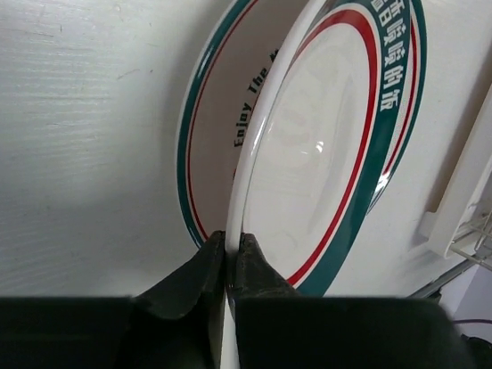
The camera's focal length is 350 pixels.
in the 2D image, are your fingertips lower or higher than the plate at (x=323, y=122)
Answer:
lower
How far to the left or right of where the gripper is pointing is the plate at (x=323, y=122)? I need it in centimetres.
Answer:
right 5.1
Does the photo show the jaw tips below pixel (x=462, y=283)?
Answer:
no
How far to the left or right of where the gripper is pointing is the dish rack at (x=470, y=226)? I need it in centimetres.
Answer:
right 30.3
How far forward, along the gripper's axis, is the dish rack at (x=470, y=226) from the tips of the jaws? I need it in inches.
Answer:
7.4
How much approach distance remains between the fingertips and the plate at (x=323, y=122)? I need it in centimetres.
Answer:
9.0
